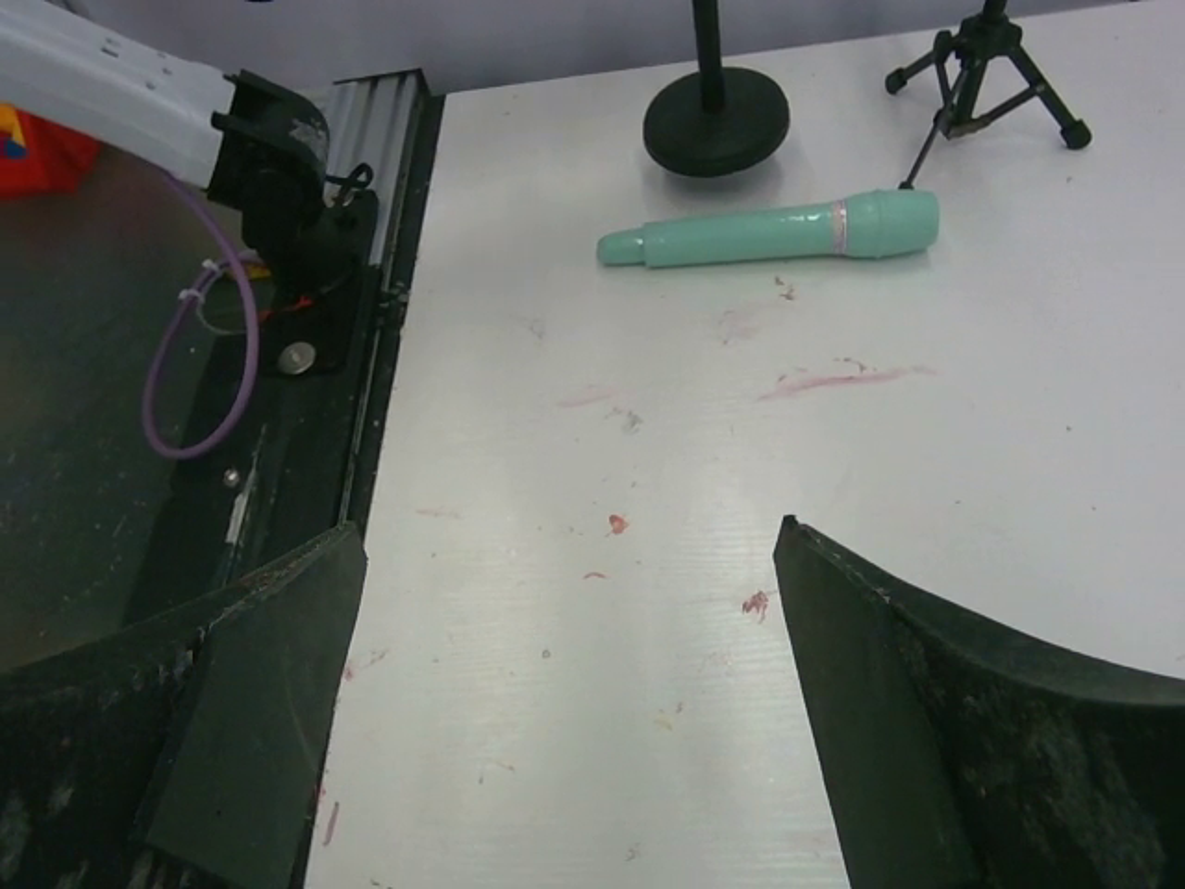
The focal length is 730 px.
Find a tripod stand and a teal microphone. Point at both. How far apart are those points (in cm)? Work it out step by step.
Tripod stand: at (985, 37), depth ≈ 49.2 cm
Teal microphone: at (874, 223), depth ≈ 49.0 cm
Gap in the image plane ≈ 15.0 cm
Depth gap = 49.2 − 49.0 = 0.2 cm
Total distance = √(gap in the image plane² + depth gap²) = √(15.0² + 0.2²) = 15.0 cm
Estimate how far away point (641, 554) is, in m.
0.420
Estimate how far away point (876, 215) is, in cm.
48.9
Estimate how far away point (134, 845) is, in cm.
7.6
